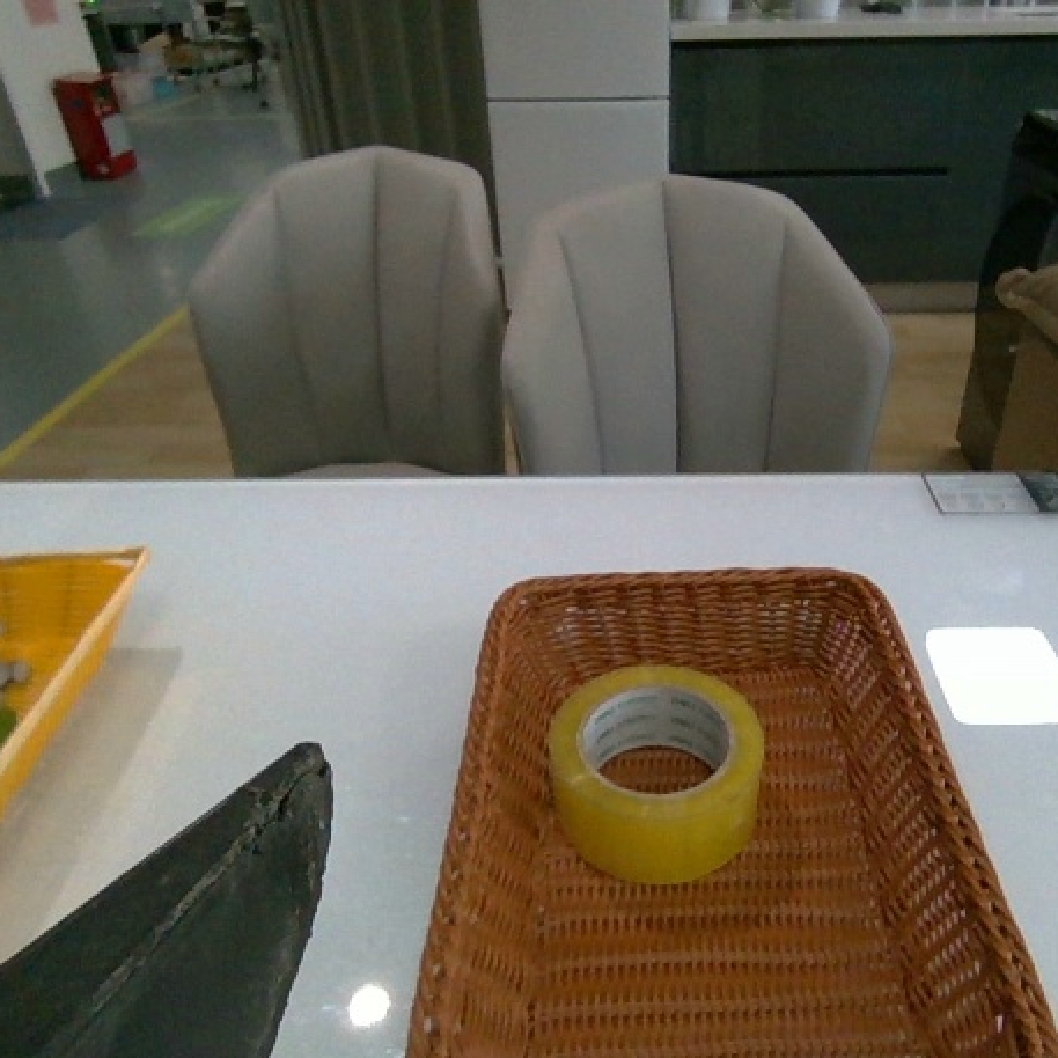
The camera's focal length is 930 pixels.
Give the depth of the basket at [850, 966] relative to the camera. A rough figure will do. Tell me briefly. Measured from the camera, the basket at [850, 966] is 43 cm away.
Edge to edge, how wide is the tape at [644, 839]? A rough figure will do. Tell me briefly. Side to side, the width of the tape at [644, 839] is about 10 cm.
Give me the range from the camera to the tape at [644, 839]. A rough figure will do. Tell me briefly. In camera coordinates, the tape at [644, 839] has a depth of 44 cm.
